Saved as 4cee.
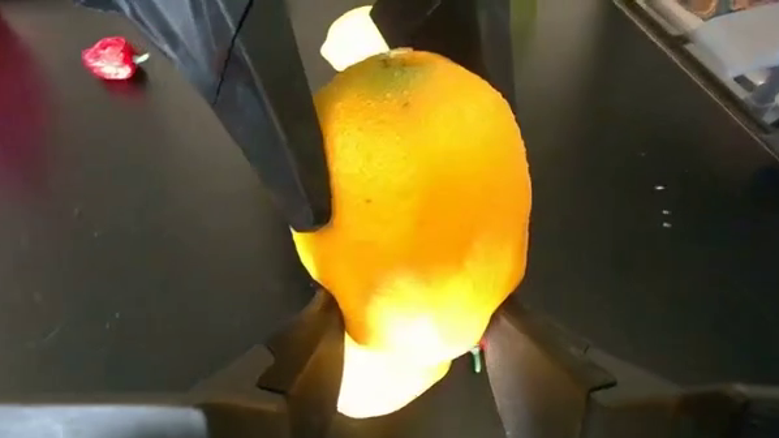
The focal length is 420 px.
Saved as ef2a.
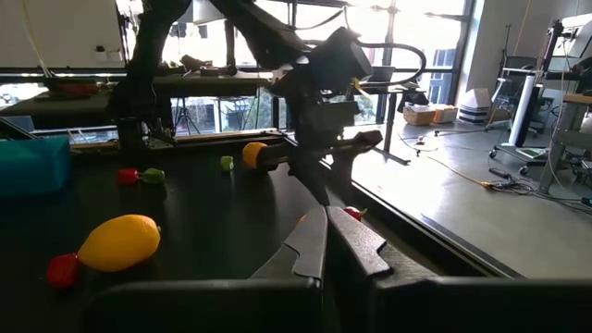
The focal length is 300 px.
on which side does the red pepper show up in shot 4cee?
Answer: left
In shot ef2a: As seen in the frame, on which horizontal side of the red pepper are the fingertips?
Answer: right
